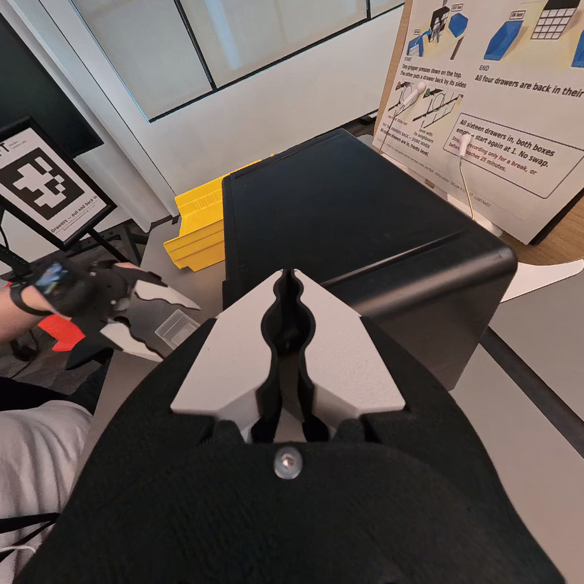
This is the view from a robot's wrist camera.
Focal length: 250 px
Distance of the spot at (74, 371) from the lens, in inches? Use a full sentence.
The distance between the lens and the spot at (74, 371) is 63.8 in.
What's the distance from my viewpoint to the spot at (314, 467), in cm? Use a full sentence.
Seen from the camera, the spot at (314, 467) lies at a depth of 4.9 cm.
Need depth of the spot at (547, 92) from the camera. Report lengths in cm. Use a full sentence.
The range from the camera to the spot at (547, 92) is 18.2 cm.
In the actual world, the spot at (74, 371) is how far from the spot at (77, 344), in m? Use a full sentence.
The spot at (74, 371) and the spot at (77, 344) sit about 1.336 m from each other.
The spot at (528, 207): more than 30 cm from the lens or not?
no
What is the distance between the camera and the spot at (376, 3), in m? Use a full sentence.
The z-distance from the camera to the spot at (376, 3) is 2.177 m.
